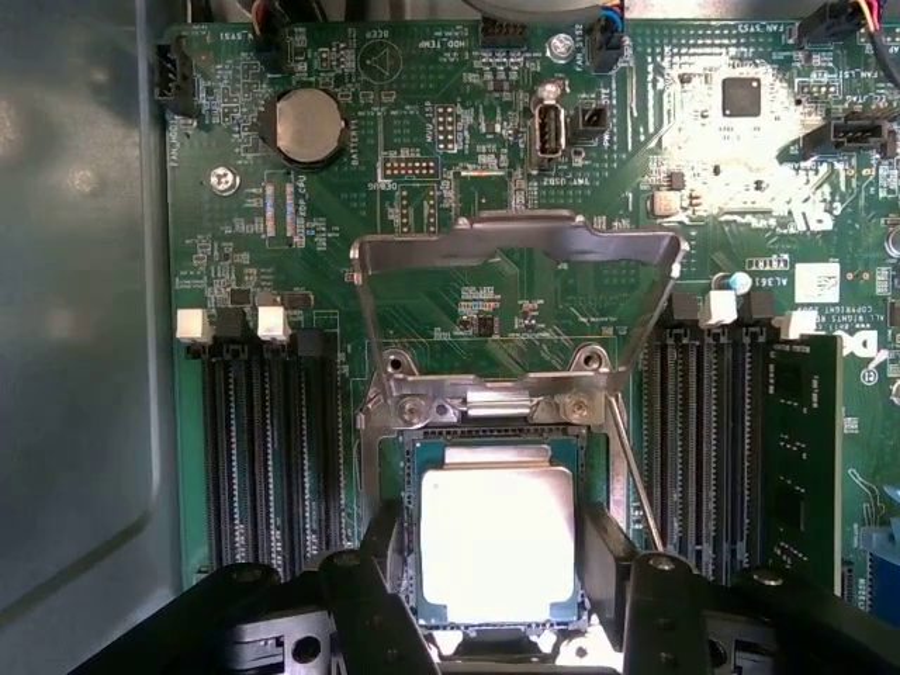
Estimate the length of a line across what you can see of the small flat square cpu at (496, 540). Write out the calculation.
True size ≈ 5.2 cm
Opposite edges: (495, 440), (497, 624)
Size in pixels = √((497 - 495)² + (624 - 440)²) = 184 px
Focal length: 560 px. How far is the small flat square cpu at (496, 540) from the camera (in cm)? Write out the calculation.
Depth = focal length × true size / size in pixels = 560 × 5.2 / 184 = 15.8 cm
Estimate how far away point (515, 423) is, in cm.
15.3
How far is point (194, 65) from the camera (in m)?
0.153
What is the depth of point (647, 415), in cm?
15.7
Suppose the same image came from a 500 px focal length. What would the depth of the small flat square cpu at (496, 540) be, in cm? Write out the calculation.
Depth = focal length × true size / size in pixels = 500 × 5.2 / 184 = 14.1 cm
